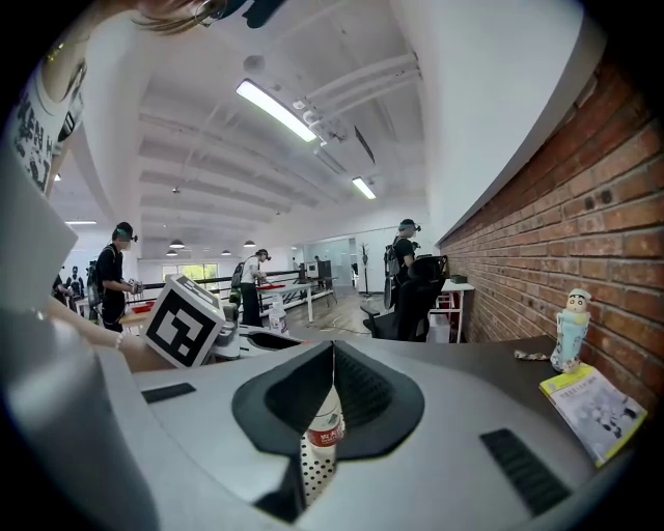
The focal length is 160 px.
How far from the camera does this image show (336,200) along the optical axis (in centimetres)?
511.1

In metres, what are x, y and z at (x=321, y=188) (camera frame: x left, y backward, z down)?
(0.378, -4.477, -2.283)

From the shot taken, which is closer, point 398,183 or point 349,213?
point 398,183

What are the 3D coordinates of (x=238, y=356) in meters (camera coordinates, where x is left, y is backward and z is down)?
(0.090, -0.122, 0.088)

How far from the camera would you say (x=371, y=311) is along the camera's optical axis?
4.599 feet

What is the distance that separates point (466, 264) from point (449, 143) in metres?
1.337

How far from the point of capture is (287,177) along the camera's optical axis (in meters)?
3.971

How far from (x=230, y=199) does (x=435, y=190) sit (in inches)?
221.63

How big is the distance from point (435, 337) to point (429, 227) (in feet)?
11.675

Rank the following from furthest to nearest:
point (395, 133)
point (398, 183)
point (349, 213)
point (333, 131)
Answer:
1. point (349, 213)
2. point (398, 183)
3. point (395, 133)
4. point (333, 131)

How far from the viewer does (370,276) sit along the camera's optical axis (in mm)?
5041

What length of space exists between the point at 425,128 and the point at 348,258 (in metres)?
4.255

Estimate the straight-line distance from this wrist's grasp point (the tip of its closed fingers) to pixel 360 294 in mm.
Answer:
5387

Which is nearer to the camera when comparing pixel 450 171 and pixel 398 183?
pixel 450 171

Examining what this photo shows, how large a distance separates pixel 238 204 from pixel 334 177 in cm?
346.2

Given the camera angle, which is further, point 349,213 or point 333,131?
point 349,213

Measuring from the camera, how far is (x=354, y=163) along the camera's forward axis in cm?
245.5

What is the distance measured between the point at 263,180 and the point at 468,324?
531.4cm

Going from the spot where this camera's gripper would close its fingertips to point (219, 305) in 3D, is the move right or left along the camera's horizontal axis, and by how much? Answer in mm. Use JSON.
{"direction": "left", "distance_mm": 119}

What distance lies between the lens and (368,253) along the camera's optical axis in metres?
5.077

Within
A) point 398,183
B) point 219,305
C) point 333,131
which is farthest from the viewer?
point 398,183

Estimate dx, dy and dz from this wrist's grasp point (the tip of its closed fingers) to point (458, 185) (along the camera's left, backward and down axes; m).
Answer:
(-1.099, -0.971, -0.741)

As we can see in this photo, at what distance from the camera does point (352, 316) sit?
3.176 metres

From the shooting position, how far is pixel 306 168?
350.4 centimetres

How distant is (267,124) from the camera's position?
1.981 metres

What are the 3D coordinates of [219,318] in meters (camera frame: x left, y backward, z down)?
(0.100, -0.115, 0.049)

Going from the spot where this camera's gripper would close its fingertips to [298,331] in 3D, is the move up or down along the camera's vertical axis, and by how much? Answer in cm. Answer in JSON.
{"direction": "down", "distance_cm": 32.0}
